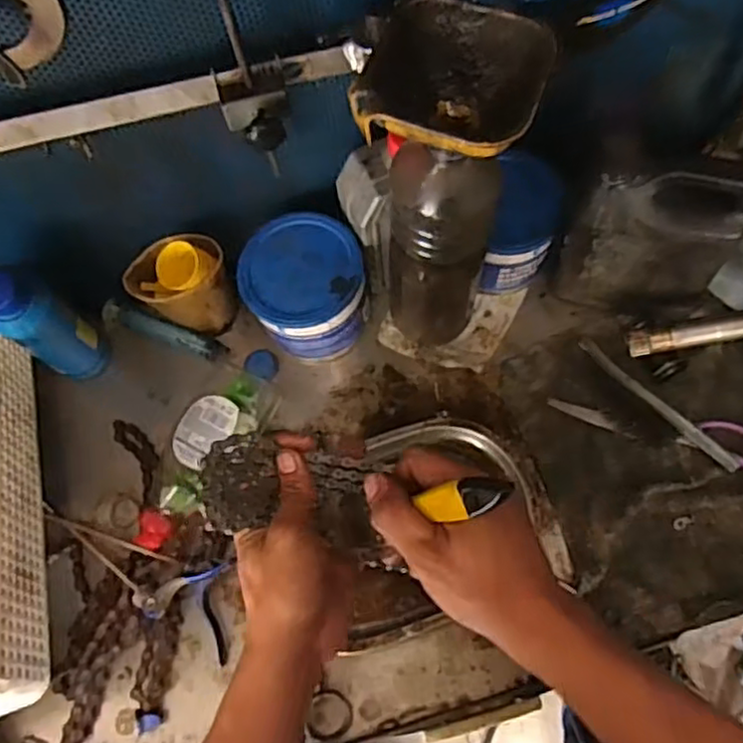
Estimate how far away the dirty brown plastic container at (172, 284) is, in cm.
61.6
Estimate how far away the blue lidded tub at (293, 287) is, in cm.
59.9
